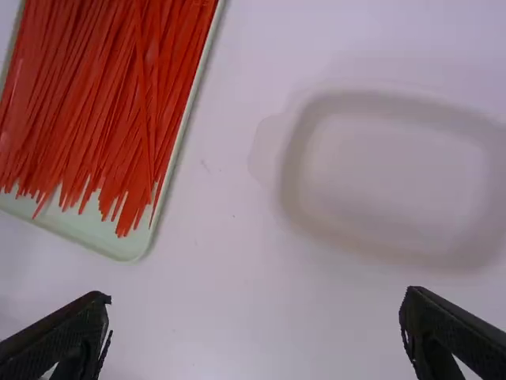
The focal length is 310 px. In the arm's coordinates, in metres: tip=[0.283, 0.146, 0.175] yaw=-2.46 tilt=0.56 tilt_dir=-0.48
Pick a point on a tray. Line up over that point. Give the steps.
Tray: pixel (106, 245)
Where the gripper would land: (309, 242)
Error right in the image ≈ -0.227 m
Error up in the image ≈ -0.007 m
Image right, in the arm's axes = (cos(yaw), sin(yaw)) = (cos(-2.46), sin(-2.46)) = (-0.777, -0.630)
Image up, in the arm's axes = (-sin(yaw), cos(yaw)) = (0.630, -0.777)
Move = error right · image right + error up · image up = -0.227 · (-0.777, -0.630) + (-0.007) · (0.630, -0.777) = (0.172, 0.148) m
New position = tip + move = (0.283, 0.146) + (0.172, 0.148) = (0.455, 0.294) m
Distance to move = √(0.172² + 0.148²) = 0.227 m
Lined up before moving (within 0.02 m)? 0.227 ≥ 0.02, so no
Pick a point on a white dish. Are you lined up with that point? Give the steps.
White dish: pixel (391, 178)
Where the gripper would land: (309, 242)
Error right in the image ≈ 0.074 m
Error up in the image ≈ 0.058 m
Image right, in the arm's axes = (cos(yaw), sin(yaw)) = (cos(-2.46), sin(-2.46)) = (-0.777, -0.630)
Image up, in the arm's axes = (-sin(yaw), cos(yaw)) = (0.630, -0.777)
Move = error right · image right + error up · image up = 0.074 · (-0.777, -0.630) + 0.058 · (0.630, -0.777) = (-0.021, -0.092) m
New position = tip + move = (0.283, 0.146) + (-0.021, -0.092) = (0.262, 0.054) m
Distance to move = √((-0.021)² + (-0.092)²) = 0.094 m
Lined up (within 0.02 m)? 0.094 ≥ 0.02, so no
